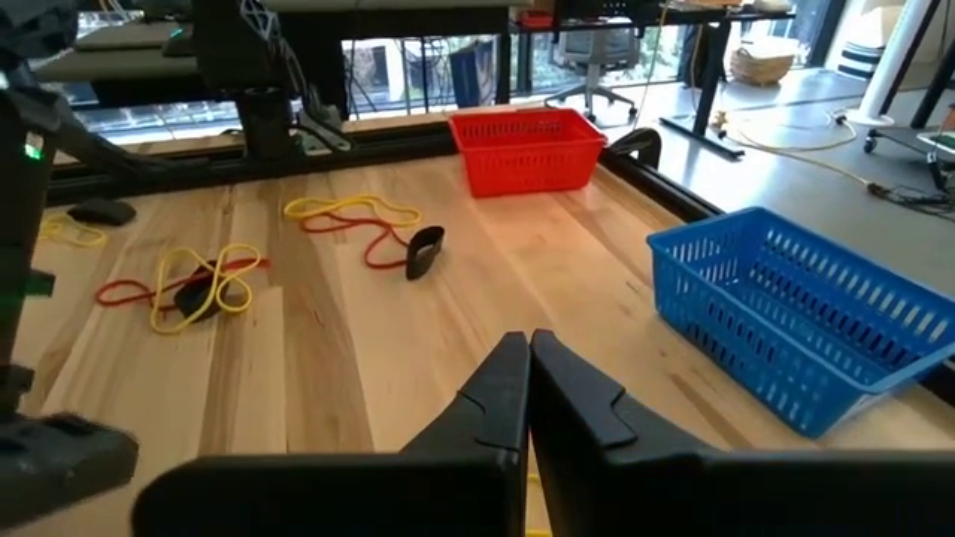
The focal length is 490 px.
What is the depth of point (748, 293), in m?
0.365
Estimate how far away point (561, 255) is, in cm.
41.2
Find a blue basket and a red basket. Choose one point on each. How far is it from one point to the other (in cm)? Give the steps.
Blue basket: pixel (824, 330), depth ≈ 32.5 cm
Red basket: pixel (528, 149), depth ≈ 47.9 cm
Difference across the image ≈ 24.6 cm
Depth difference = 47.9 − 32.5 = 15.4 cm
Distance = √(difference across the image² + depth difference²) = √(24.6² + 15.4²) = 29.0 cm
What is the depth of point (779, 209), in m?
2.318
